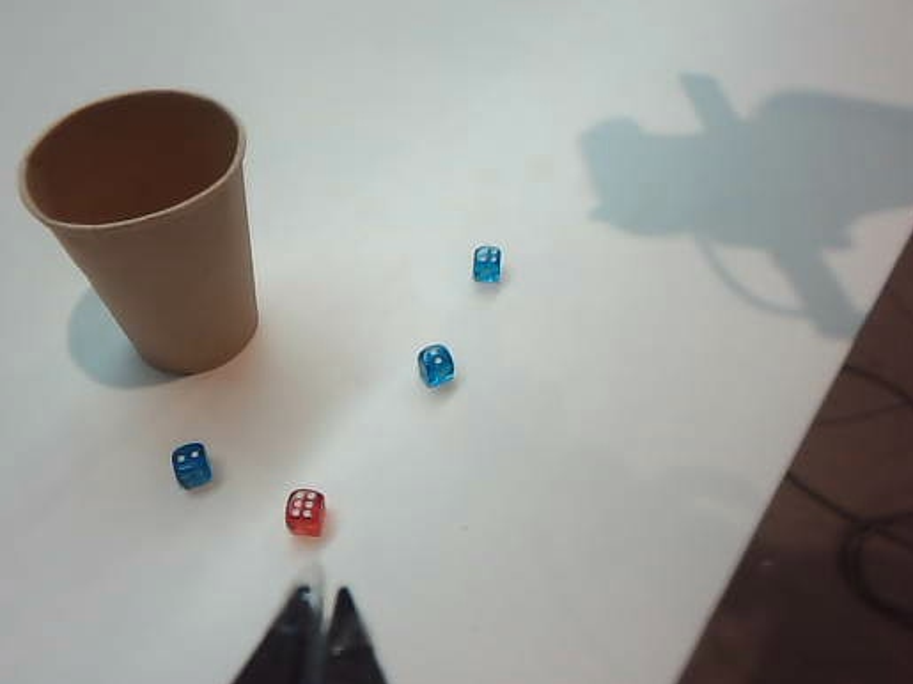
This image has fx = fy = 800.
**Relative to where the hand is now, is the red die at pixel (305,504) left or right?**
Left.

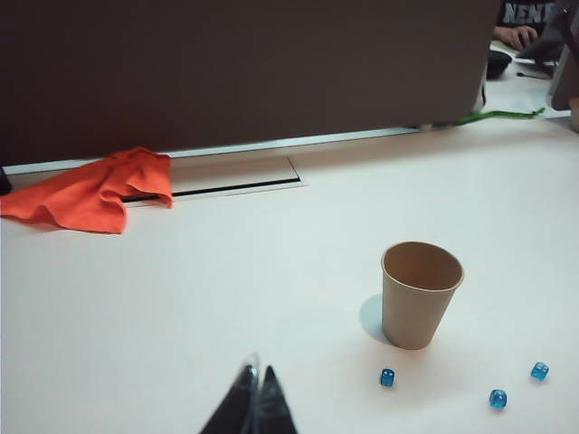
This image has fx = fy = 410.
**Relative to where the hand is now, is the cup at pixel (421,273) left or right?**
Right.

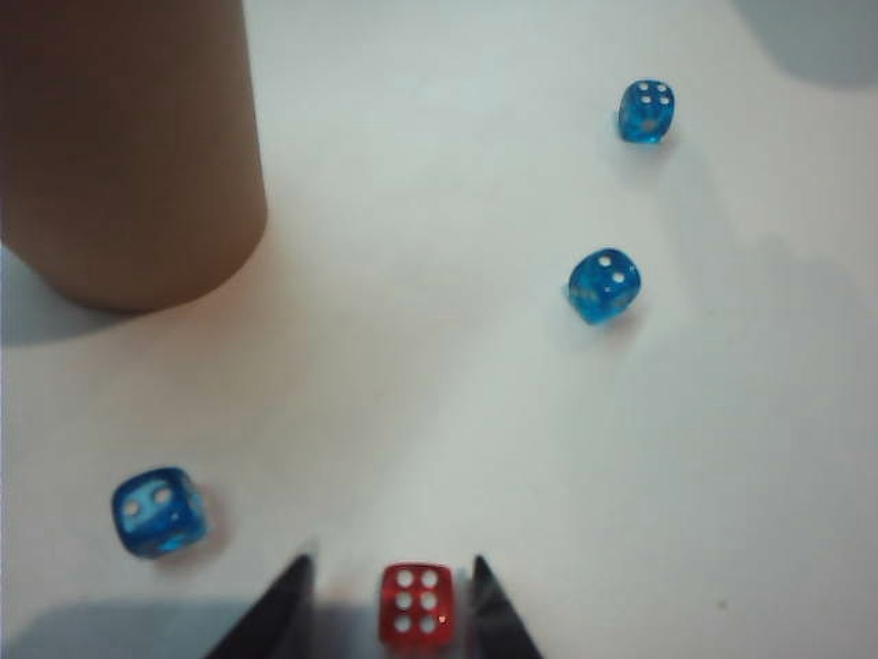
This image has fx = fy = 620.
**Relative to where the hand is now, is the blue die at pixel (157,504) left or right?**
Left.

